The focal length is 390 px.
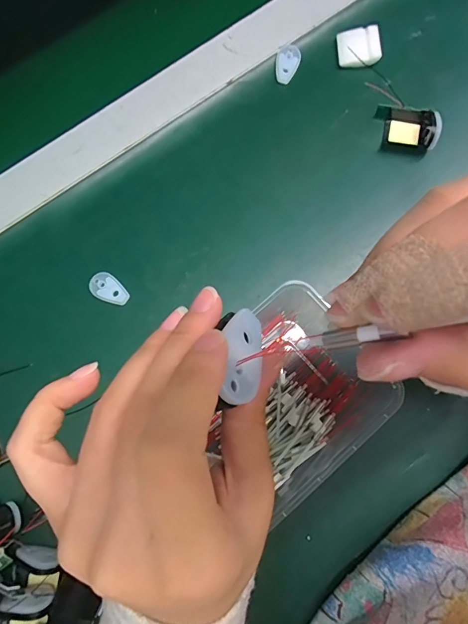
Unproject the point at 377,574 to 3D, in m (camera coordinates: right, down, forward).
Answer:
(0.091, 0.167, 0.251)

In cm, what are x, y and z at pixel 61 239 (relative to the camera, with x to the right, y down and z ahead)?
(-15.2, -6.4, 34.7)

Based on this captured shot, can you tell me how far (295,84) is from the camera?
0.36 meters

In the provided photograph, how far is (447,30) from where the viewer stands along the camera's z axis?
375mm

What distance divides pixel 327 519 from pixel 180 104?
14.58 inches

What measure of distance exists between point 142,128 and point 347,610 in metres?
0.41

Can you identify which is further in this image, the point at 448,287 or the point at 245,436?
the point at 245,436

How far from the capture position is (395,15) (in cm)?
37.3

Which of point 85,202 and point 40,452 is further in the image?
point 85,202

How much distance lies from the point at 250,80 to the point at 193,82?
0.05 m

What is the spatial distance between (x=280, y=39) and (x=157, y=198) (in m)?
0.20

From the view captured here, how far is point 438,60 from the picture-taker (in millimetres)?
372

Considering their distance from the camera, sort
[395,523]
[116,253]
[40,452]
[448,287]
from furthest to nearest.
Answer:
[116,253]
[395,523]
[40,452]
[448,287]

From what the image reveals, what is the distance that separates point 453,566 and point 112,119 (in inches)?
16.63

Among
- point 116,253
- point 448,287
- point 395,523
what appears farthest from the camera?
point 116,253

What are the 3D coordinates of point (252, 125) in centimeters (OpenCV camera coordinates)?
(1.7, -17.2, 36.3)

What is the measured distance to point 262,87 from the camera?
36.5 cm

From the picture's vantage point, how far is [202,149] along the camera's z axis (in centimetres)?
35.9

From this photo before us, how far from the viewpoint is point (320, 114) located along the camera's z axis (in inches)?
14.11

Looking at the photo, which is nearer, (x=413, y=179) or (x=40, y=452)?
(x=40, y=452)

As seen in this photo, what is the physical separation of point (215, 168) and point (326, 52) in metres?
0.15

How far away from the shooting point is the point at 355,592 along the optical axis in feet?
0.85

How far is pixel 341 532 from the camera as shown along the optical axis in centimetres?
29.3
